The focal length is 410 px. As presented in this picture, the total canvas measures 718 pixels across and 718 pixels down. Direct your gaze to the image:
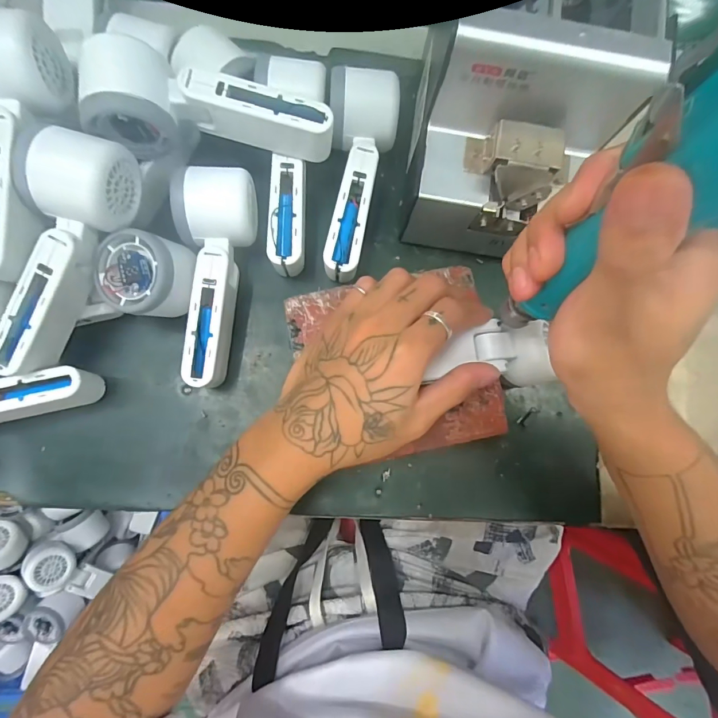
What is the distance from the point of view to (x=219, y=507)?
23.9 cm

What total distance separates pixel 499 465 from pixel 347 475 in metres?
0.124

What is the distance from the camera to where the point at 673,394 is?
1.163 ft

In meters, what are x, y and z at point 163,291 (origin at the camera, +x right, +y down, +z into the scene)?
(-0.133, -0.046, 0.280)

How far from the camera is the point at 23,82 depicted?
0.848ft

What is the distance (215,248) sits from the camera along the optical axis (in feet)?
0.992

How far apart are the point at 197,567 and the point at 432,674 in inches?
8.32

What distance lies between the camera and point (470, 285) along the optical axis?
1.030 ft

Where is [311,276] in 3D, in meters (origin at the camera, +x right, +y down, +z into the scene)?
(-0.041, -0.070, 0.349)

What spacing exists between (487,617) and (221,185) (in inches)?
17.67

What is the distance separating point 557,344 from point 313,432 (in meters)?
0.139

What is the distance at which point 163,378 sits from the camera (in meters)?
0.324

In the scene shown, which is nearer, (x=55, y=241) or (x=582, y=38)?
(x=582, y=38)

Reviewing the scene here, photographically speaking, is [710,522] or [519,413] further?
[519,413]

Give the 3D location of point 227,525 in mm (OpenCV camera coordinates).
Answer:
(-76, 96, 236)

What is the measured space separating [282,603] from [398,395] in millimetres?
310

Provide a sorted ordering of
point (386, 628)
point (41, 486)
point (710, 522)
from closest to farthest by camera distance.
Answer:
point (710, 522)
point (41, 486)
point (386, 628)

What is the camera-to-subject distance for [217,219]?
0.300 meters

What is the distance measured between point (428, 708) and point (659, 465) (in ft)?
0.819

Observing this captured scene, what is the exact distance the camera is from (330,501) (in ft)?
1.059

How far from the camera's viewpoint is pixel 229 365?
1.083ft

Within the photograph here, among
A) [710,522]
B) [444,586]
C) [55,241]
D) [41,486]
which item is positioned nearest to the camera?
[710,522]
